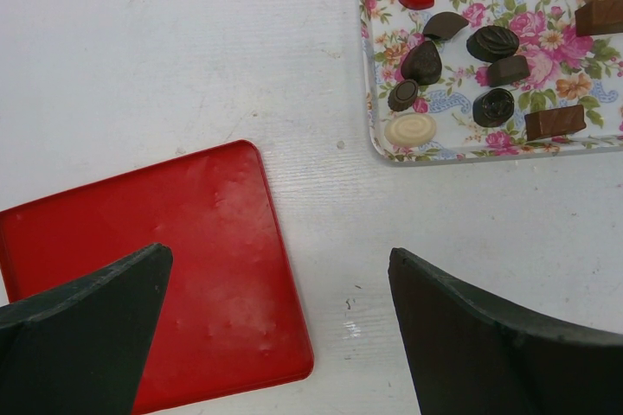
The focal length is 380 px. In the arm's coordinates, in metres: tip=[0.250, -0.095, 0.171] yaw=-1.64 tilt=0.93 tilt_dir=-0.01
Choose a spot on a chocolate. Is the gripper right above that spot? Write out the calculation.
Chocolate: pixel (550, 123)
Going straight down, the gripper lands at: (303, 241)
Gap right in the picture: about 0.185 m
Gap up in the picture: about 0.089 m
Picture right, in the arm's axes = (cos(yaw), sin(yaw)) = (cos(-1.64), sin(-1.64)) = (-0.069, -0.998)
Picture up, in the arm's axes = (-sin(yaw), cos(yaw)) = (0.998, -0.069)
Move = gap right * picture right + gap up * picture up = 0.185 * (-0.069, -0.998) + 0.089 * (0.998, -0.069) = (0.076, -0.191) m
Target = tip + move = (0.250, -0.095) + (0.076, -0.191) = (0.326, -0.286) m
Distance to move = sqrt(0.076^2 + (-0.191)^2) = 0.206 m
Lined up (within 0.02 m)? 0.206 >= 0.02, so no
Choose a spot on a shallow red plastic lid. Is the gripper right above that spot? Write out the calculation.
Shallow red plastic lid: pixel (189, 203)
Going straight down, the gripper lands at: (303, 241)
Gap right in the picture: about -0.097 m
Gap up in the picture: about 0.031 m
Picture right, in the arm's axes = (cos(yaw), sin(yaw)) = (cos(-1.64), sin(-1.64)) = (-0.069, -0.998)
Picture up, in the arm's axes = (-sin(yaw), cos(yaw)) = (0.998, -0.069)
Move = gap right * picture right + gap up * picture up = -0.097 * (-0.069, -0.998) + 0.031 * (0.998, -0.069) = (0.038, 0.095) m
Target = tip + move = (0.250, -0.095) + (0.038, 0.095) = (0.288, 0.000) m
Distance to move = sqrt(0.038^2 + 0.095^2) = 0.102 m
Lined up (within 0.02 m)? 0.102 >= 0.02, so no
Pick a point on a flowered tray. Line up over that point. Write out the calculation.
Flowered tray: pixel (596, 73)
Going straight down, the gripper lands at: (303, 241)
Gap right in the picture: about 0.226 m
Gap up in the picture: about 0.131 m
Picture right, in the arm's axes = (cos(yaw), sin(yaw)) = (cos(-1.64), sin(-1.64)) = (-0.069, -0.998)
Picture up, in the arm's axes = (-sin(yaw), cos(yaw)) = (0.998, -0.069)
Move = gap right * picture right + gap up * picture up = 0.226 * (-0.069, -0.998) + 0.131 * (0.998, -0.069) = (0.115, -0.235) m
Target = tip + move = (0.250, -0.095) + (0.115, -0.235) = (0.365, -0.330) m
Distance to move = sqrt(0.115^2 + (-0.235)^2) = 0.262 m
Already lined up (within 0.02 m)? 0.262 >= 0.02, so no
